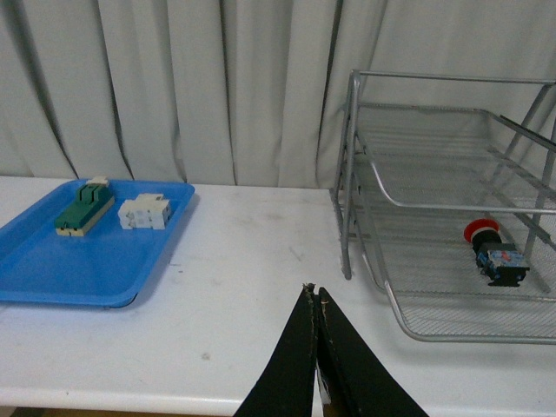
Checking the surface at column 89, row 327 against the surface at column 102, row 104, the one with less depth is the surface at column 89, row 327.
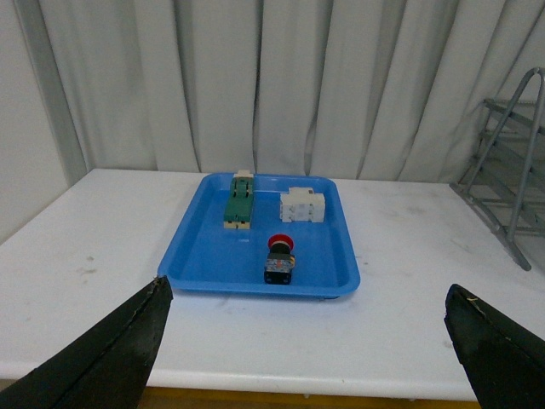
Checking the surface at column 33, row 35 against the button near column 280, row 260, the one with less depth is the button near column 280, row 260.
